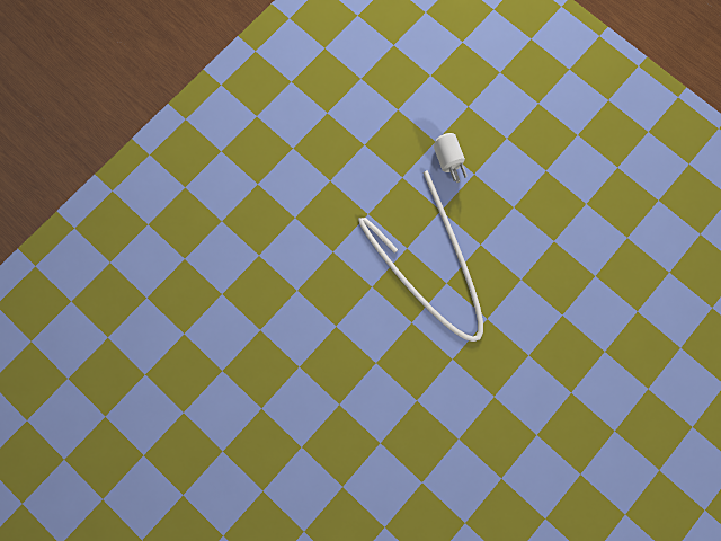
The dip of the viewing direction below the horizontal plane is 82°.
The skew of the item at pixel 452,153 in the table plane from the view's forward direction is 19°.
